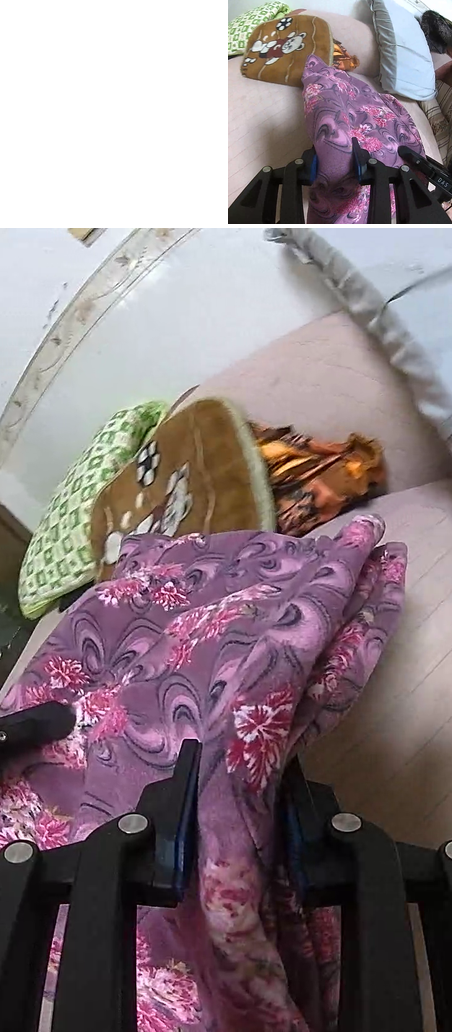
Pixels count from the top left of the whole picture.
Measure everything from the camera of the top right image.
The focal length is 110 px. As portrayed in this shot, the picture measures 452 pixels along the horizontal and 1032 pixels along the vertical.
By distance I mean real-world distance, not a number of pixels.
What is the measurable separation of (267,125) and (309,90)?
17.0 cm

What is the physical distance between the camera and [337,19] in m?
0.355

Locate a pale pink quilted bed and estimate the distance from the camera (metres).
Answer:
(243, 120), 0.202 metres

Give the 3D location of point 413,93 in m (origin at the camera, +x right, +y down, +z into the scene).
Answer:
(0.301, -0.074, 0.377)

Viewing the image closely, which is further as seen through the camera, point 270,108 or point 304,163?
point 270,108

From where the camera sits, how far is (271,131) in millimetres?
221

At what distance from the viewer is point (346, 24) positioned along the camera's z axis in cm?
36.4

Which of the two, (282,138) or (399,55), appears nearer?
(282,138)

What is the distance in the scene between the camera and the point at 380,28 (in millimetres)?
337

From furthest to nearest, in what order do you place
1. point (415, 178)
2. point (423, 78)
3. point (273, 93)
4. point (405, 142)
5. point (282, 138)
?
point (423, 78)
point (273, 93)
point (282, 138)
point (405, 142)
point (415, 178)

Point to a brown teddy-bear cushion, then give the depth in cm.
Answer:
[287, 47], 31.4 cm

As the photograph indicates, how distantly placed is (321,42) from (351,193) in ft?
1.329

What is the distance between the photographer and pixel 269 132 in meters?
0.217

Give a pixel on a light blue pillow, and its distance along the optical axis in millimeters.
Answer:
(403, 54), 320 millimeters

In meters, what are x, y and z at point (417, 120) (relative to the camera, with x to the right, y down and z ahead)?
(0.342, 0.037, 0.394)

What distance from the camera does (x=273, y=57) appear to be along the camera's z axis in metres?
0.303

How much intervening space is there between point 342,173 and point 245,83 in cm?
40.6

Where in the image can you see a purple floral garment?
(350, 111)

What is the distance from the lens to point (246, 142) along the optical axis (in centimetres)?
18.0

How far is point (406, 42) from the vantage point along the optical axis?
1.034 ft

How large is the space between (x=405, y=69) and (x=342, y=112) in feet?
1.172
